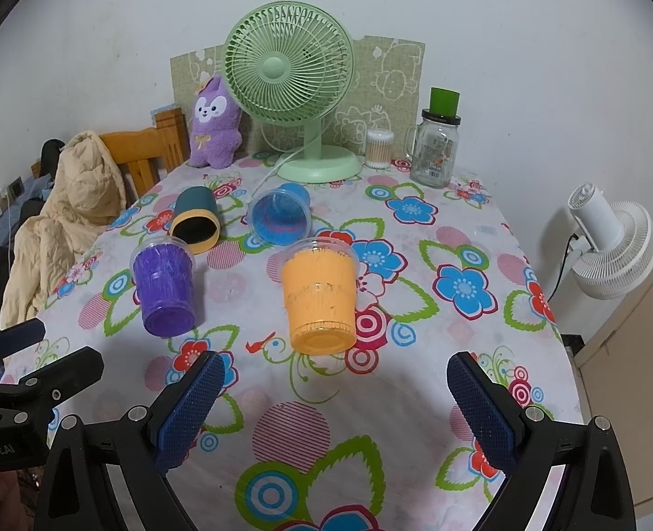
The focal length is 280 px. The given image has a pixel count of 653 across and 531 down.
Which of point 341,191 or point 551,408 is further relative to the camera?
point 341,191

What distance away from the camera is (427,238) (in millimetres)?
360

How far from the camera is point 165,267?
230 mm

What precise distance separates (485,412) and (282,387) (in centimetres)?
17.2

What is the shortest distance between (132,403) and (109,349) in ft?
0.257

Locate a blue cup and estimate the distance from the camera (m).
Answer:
(281, 217), 0.381 m

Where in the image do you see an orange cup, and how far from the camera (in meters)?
(319, 299), 0.207 meters

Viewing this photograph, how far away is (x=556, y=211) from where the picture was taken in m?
0.574

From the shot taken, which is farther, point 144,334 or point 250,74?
point 250,74

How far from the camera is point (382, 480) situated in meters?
0.151

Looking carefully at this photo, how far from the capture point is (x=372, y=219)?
1.293ft

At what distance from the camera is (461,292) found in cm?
28.5

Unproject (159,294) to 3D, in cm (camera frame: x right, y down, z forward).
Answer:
(-14.9, 2.4, 21.5)

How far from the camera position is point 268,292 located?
287 millimetres

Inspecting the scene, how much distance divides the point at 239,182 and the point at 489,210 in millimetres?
463

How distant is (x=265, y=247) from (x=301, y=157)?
0.872 ft

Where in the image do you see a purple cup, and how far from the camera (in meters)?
(166, 283), 0.223 meters

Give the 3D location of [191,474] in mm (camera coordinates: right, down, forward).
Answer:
(-103, 154, 147)

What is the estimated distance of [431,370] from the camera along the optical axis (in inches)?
8.54
